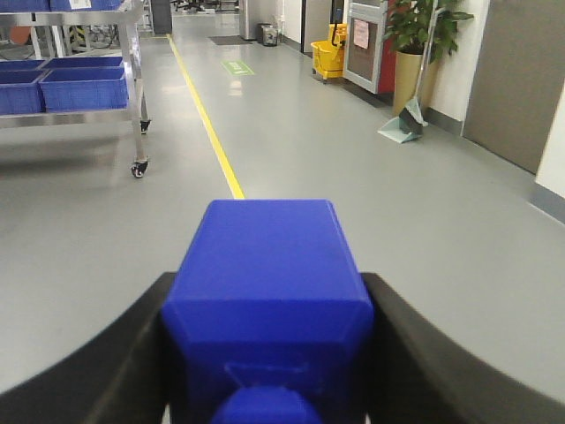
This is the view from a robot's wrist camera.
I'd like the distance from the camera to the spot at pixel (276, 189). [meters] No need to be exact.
2.36 m.
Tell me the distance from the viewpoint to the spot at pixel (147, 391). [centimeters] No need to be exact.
8 cm.
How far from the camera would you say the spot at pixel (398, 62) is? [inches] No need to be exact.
128 in.
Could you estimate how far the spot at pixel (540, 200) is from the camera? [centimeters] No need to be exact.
219 cm.
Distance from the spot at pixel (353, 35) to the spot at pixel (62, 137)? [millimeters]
2563 mm.
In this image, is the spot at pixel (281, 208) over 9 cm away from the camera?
Yes.
